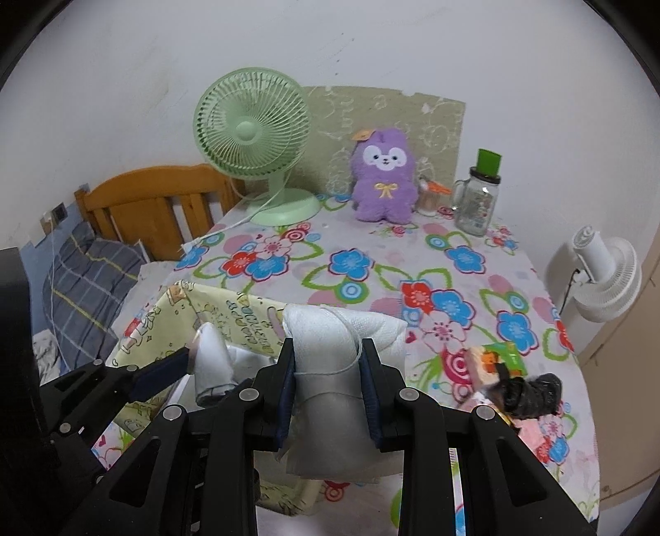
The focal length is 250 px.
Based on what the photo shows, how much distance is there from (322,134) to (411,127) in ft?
0.698

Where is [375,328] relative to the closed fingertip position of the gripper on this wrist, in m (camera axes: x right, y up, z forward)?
(0.024, 0.012, 0.002)

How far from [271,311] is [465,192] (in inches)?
18.48

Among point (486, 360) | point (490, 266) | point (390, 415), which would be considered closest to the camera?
point (390, 415)

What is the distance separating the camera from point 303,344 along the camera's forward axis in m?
0.109

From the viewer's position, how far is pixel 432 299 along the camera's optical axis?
34.6cm

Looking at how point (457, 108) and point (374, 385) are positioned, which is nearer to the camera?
point (374, 385)

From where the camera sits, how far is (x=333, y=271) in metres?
0.396

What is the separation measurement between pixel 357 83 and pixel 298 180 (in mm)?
299

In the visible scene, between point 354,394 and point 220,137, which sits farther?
point 220,137

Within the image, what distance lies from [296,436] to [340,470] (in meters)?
0.025

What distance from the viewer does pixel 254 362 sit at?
26.3 centimetres

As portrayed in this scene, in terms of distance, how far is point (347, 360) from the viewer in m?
0.102

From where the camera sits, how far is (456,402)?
229 mm

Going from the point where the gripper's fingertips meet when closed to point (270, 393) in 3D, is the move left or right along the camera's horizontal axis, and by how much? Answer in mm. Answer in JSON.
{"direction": "left", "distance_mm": 21}

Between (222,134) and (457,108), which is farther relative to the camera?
(457,108)

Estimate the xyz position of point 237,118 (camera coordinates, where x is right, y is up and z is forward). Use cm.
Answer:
(-14.7, 26.7, 33.1)

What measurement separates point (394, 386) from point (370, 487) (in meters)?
0.172

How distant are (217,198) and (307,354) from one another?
720 millimetres

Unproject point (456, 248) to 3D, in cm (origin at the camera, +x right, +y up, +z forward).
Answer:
(24.8, 6.6, 44.5)

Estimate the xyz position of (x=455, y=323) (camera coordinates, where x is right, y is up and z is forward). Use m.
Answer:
(0.172, -0.055, 0.312)

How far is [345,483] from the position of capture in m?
0.175

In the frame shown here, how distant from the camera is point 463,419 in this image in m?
0.067

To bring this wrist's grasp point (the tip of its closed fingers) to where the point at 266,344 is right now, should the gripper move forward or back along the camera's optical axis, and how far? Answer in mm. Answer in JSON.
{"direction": "forward", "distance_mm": 117}

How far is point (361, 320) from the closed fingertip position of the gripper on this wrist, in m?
0.023

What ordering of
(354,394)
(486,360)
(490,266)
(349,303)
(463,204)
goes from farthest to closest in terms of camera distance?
(463,204), (490,266), (349,303), (486,360), (354,394)

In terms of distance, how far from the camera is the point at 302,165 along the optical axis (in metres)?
0.600
